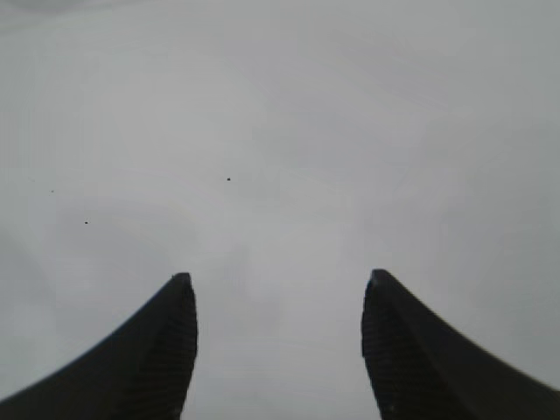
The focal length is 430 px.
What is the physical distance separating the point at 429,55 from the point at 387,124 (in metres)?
0.050

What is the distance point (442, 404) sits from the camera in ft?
0.226

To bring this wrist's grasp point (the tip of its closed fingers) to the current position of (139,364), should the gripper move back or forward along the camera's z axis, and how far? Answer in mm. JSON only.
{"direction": "back", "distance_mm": 46}

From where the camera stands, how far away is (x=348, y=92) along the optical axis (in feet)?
0.921

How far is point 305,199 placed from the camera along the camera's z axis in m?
0.297

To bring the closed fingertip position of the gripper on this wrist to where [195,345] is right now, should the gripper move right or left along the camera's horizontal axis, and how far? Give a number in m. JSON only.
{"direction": "left", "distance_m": 0.022}

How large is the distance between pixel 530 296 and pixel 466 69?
17.2 cm

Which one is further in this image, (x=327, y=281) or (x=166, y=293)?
(x=327, y=281)

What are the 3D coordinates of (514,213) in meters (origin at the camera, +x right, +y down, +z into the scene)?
(0.162, 0.014, 0.302)

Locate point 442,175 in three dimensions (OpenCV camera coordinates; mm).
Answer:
(110, -12, 295)

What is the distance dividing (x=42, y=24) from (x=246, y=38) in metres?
0.126

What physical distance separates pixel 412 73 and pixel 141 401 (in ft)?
0.844

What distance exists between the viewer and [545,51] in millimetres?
277

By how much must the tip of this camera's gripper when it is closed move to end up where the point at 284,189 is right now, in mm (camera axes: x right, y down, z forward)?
(3, -28, 174)

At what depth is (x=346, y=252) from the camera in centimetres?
30.6

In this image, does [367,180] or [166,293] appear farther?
[367,180]

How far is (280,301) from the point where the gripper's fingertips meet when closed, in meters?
0.200

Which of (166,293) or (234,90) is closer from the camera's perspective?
(166,293)

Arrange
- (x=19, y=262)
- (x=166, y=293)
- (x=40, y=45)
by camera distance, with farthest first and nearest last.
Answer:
(x=19, y=262), (x=40, y=45), (x=166, y=293)

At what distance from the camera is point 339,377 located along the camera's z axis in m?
0.329

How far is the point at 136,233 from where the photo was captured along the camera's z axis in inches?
11.81

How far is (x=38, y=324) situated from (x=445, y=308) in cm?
29.7

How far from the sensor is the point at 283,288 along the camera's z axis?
12.26 inches

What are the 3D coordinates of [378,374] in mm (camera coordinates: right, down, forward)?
(24, 44, 105)

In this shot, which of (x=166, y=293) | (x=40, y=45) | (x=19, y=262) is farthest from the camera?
(x=19, y=262)

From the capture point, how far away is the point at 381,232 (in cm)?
30.3

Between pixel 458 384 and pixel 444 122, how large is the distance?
24.5 centimetres
